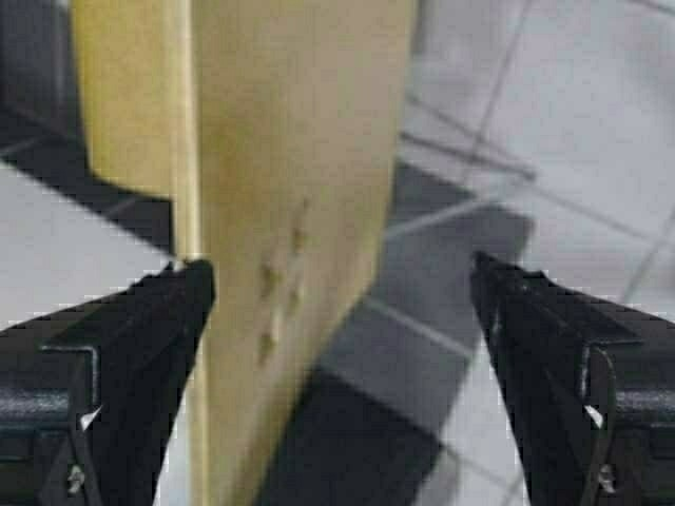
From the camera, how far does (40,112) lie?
53.16 inches
